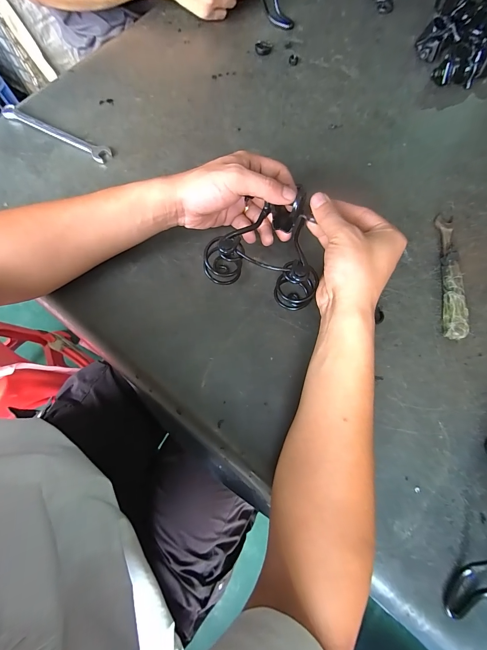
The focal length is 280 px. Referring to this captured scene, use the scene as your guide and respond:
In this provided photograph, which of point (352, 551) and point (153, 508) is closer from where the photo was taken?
point (352, 551)

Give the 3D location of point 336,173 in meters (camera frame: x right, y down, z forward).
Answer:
(0.132, -0.215, 0.395)

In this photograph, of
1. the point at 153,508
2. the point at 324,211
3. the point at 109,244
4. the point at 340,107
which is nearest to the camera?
the point at 324,211

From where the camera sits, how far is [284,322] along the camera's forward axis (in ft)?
1.09

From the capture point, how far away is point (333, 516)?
21.1 cm

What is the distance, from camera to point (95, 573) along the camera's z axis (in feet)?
1.00

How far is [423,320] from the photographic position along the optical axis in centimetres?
33.7

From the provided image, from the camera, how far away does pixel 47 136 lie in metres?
0.39

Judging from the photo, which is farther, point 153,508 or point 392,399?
point 153,508

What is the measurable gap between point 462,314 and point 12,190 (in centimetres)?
59.2

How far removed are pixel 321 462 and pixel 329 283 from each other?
0.514 feet

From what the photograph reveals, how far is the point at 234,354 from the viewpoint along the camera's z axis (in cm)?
32.1

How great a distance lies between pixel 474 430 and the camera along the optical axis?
0.30 metres

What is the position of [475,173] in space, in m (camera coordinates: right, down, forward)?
(0.332, -0.216, 0.396)

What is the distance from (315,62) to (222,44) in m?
0.15

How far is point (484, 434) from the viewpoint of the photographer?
0.30 metres

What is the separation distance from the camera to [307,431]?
0.801 ft

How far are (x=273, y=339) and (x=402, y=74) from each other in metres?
0.48

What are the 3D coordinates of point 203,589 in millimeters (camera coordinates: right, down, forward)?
(-56, 370, 388)

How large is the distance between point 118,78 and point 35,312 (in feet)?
3.20

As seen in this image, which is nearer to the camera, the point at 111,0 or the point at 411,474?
the point at 411,474

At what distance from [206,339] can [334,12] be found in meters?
0.61

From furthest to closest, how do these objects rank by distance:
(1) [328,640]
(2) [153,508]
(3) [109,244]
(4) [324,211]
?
1. (2) [153,508]
2. (3) [109,244]
3. (4) [324,211]
4. (1) [328,640]
